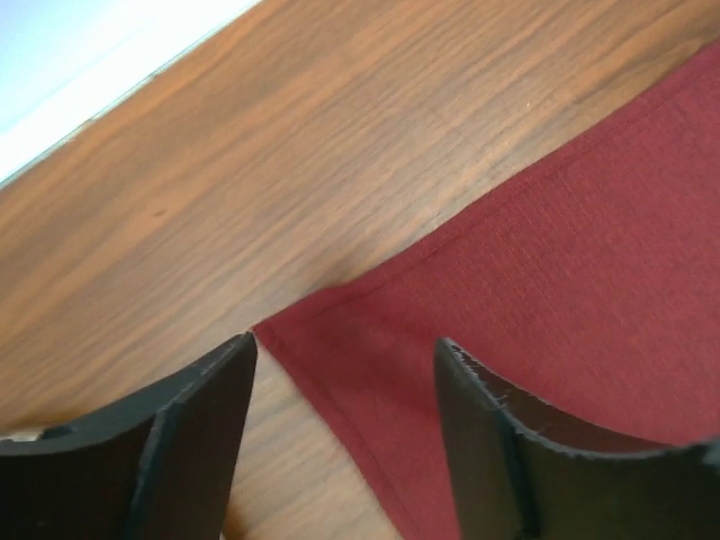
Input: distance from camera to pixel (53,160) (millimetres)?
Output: approximately 228 millimetres
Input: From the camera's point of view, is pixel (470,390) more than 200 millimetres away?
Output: no
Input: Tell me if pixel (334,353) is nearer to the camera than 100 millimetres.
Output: no
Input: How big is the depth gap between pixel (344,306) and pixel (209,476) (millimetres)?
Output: approximately 119 millimetres
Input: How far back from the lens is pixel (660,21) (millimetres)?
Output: approximately 223 millimetres
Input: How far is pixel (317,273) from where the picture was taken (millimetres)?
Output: approximately 225 millimetres
